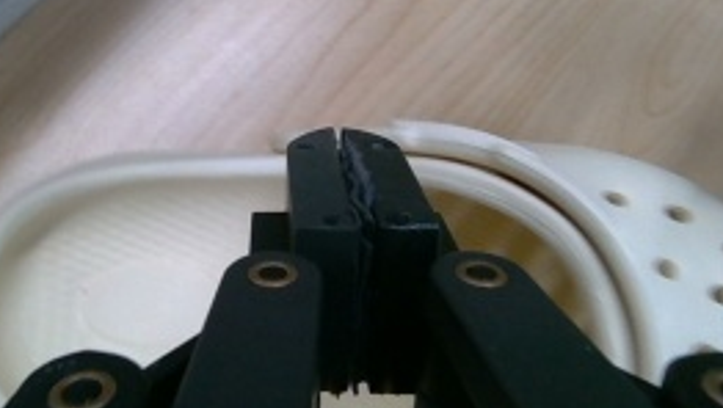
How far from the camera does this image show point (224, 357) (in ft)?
0.200

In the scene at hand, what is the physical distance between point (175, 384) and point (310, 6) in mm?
199

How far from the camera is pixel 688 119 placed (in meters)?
0.303

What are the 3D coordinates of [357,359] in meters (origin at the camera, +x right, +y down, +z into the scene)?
(-0.001, 0.022, 0.089)

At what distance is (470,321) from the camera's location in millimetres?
69

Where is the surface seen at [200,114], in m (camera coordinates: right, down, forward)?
(-0.059, -0.033, 0.212)

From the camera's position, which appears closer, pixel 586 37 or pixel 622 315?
pixel 622 315

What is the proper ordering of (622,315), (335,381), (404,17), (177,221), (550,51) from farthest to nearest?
1. (550,51)
2. (404,17)
3. (177,221)
4. (622,315)
5. (335,381)

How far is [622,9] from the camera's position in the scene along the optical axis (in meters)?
0.304

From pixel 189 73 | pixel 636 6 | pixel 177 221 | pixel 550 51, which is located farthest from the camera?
pixel 636 6

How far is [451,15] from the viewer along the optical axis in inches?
10.41

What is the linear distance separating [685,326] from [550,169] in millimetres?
68

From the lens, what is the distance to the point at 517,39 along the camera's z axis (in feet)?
0.902

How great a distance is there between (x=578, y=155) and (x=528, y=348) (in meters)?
0.146

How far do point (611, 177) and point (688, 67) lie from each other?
15.3 centimetres

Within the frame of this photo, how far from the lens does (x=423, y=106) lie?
24.9 centimetres

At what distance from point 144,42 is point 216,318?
17.2cm

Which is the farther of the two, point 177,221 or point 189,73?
point 189,73

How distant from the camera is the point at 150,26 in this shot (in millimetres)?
211

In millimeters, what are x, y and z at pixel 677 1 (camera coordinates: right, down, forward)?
(158, -103, 320)

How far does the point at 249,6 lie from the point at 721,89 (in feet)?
0.777

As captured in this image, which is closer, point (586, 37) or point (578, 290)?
point (578, 290)

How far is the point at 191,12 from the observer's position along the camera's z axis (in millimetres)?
219
